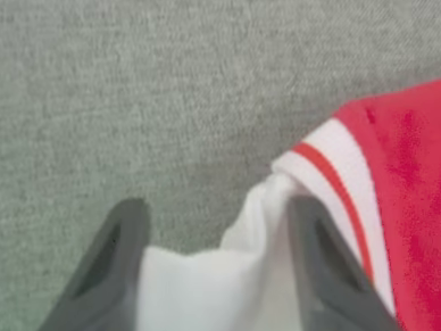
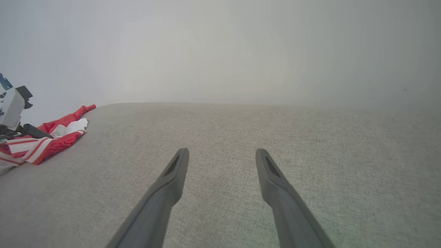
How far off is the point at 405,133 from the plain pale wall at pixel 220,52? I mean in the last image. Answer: ~41.5 cm
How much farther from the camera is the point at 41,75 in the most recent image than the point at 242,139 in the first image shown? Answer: 61.0 cm
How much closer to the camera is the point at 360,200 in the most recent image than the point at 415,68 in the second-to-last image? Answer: 4.6 cm
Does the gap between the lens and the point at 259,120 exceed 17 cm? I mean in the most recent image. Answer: Yes
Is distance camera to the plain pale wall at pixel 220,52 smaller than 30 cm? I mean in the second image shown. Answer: No
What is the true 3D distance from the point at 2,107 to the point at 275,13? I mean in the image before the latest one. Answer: ~8.9 cm
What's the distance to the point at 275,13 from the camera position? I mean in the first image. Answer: ~18.0 cm
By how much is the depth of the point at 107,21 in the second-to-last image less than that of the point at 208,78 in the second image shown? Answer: 36.0 cm
